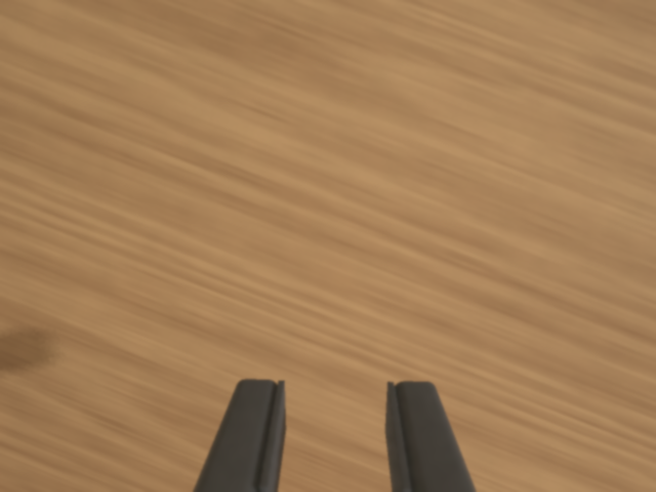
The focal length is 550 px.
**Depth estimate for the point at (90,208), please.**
14.6 cm

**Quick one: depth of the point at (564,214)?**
13.1 cm

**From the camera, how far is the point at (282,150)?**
13.5 cm

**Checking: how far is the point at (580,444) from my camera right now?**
14.5 cm

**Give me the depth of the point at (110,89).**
13.7 cm

